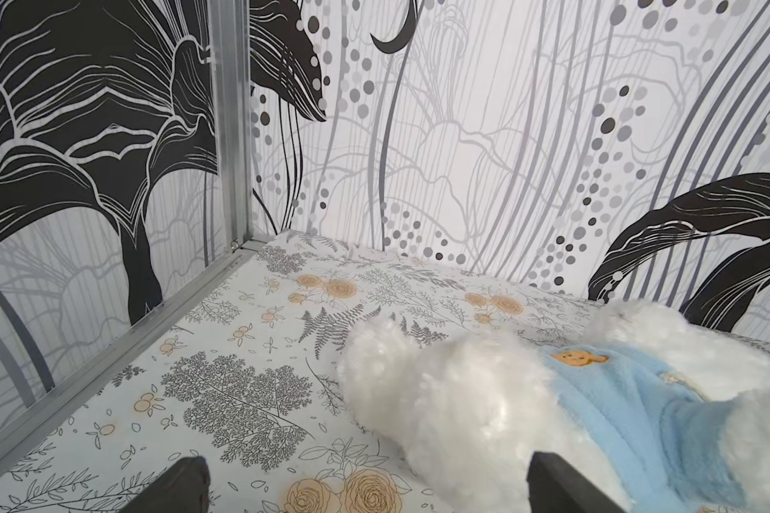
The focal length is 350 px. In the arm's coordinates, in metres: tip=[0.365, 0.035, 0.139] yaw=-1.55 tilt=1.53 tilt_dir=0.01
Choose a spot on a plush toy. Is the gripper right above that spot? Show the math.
Plush toy: at (478, 415)
Where the gripper would land: below the image
Error right in the image ≈ 0.045 m
Error up in the image ≈ 0.029 m
Image right, in the arm's axes = (cos(yaw), sin(yaw)) = (cos(-1.55), sin(-1.55)) = (0.021, -1.000)
Image up, in the arm's axes = (-sin(yaw), cos(yaw)) = (1.000, 0.021)
Move = error right * image right + error up * image up = 0.045 * (0.021, -1.000) + 0.029 * (1.000, 0.021) = (0.030, -0.044) m
Goal = tip + move = (0.365, 0.035) + (0.030, -0.044) = (0.395, -0.009) m
Length of the move = sqrt(0.030^2 + (-0.044)^2) = 0.053 m
Lined up (within 0.02 m)? 0.053 >= 0.02, so no
